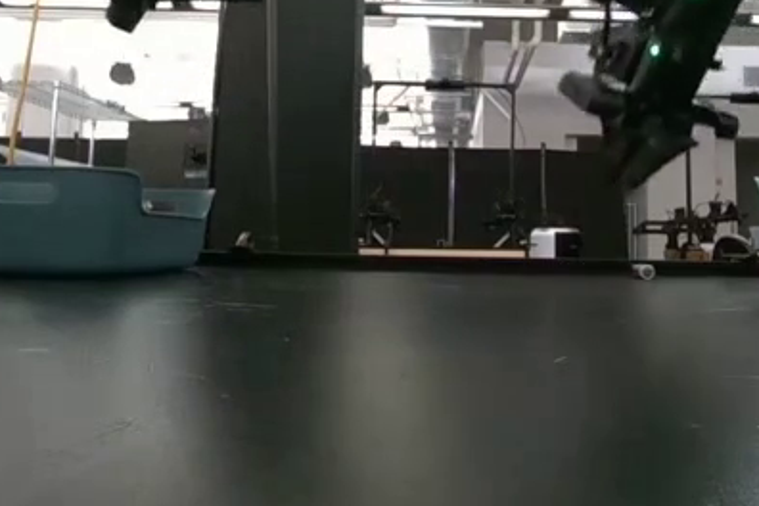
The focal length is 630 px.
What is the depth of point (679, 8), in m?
0.51
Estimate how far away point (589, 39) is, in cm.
58.4
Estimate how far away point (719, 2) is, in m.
0.50
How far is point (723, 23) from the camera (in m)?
0.51
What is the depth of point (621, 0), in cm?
54.8
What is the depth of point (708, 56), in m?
0.52
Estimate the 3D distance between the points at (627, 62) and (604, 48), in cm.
2.8
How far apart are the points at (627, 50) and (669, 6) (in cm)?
5.6
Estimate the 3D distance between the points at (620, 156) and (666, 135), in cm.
5.9
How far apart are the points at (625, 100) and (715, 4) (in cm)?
10.2
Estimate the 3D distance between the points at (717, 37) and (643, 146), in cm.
12.6
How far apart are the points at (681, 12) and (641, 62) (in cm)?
5.4
